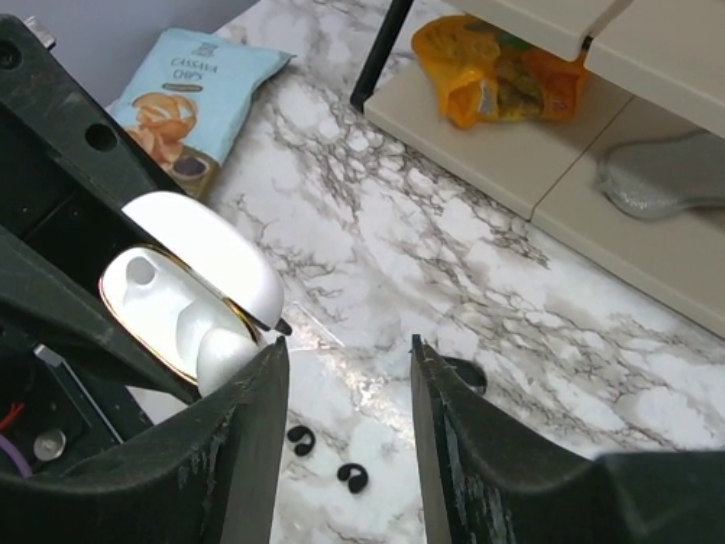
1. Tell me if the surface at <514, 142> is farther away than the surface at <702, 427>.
yep
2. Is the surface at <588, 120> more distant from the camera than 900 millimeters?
nope
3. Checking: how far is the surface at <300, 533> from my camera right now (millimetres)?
It's roughly 474 millimeters from the lens.
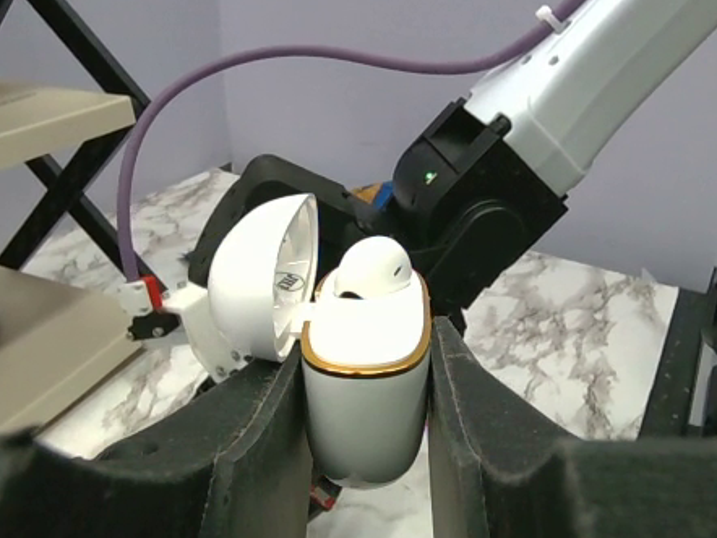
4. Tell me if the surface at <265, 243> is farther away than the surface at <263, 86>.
nope
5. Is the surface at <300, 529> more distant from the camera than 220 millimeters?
nope
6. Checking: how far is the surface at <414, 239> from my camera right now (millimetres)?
It's roughly 314 millimeters from the lens.
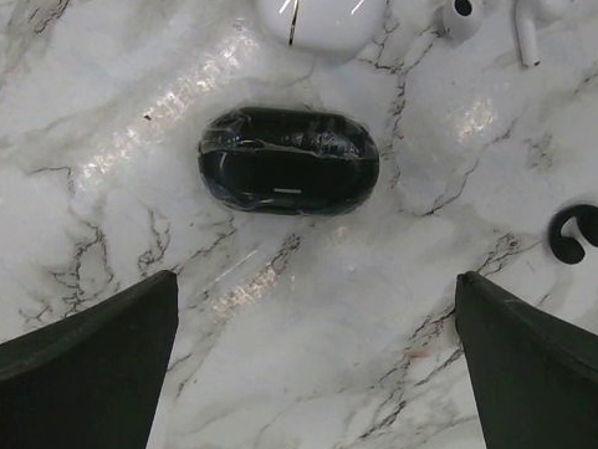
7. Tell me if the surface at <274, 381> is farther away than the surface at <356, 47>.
yep
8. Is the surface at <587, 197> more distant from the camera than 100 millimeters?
yep
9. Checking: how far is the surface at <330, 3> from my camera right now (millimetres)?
It's roughly 158 millimeters from the lens.
